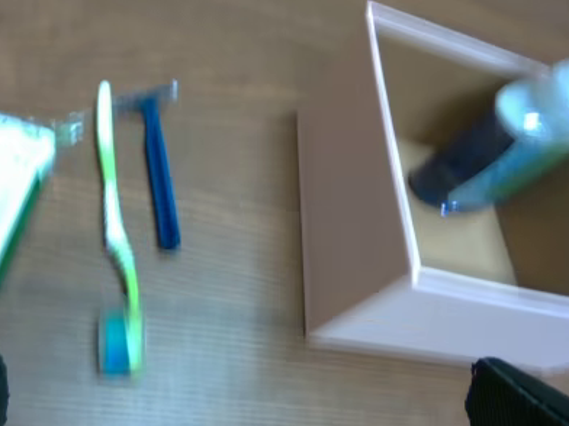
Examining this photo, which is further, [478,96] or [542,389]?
[478,96]

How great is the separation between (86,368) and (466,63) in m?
0.308

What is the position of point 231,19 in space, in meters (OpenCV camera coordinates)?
(-0.047, -0.168, 0.404)

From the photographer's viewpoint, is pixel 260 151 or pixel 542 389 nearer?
pixel 542 389

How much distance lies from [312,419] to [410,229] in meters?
0.121

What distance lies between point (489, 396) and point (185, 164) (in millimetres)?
248

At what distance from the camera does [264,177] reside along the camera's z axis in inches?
13.01

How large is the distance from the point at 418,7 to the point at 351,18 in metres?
0.115

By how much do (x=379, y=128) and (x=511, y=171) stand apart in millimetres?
137

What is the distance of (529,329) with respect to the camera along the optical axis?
252 millimetres

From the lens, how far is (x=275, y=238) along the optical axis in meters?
0.309

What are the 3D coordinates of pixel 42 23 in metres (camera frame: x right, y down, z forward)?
(-0.171, -0.134, 0.316)

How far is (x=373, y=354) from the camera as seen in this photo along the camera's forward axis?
29.6cm

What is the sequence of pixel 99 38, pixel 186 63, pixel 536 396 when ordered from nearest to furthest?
pixel 536 396
pixel 99 38
pixel 186 63

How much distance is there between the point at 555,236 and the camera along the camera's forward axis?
1.181 feet

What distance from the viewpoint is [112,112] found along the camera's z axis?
0.989ft

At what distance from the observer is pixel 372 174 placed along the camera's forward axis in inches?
9.82

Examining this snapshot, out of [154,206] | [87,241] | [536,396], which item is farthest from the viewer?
[154,206]

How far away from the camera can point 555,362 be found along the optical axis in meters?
0.320

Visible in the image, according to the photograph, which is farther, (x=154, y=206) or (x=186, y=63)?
(x=186, y=63)

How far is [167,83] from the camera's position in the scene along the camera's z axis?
337 millimetres

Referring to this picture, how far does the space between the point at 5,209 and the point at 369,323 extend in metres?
0.192

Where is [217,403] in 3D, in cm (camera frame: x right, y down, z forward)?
(-3.5, 9.9, 24.2)
